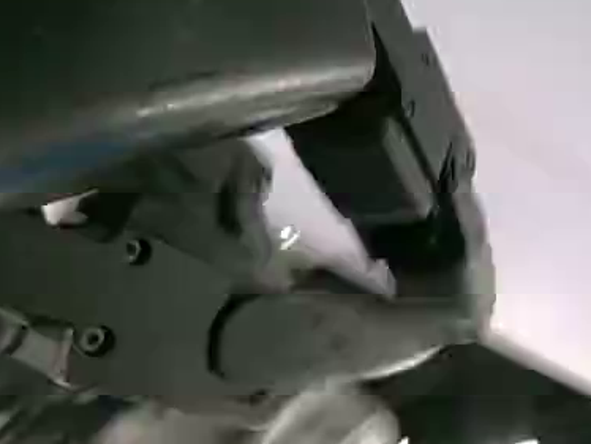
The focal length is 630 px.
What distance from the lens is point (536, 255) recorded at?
816mm

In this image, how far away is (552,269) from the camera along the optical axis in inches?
32.76

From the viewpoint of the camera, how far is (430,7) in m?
0.581

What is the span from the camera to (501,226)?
0.790 metres

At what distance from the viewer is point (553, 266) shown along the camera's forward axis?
2.709 ft

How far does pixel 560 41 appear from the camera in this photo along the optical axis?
0.571 meters

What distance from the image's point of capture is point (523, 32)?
1.884 ft
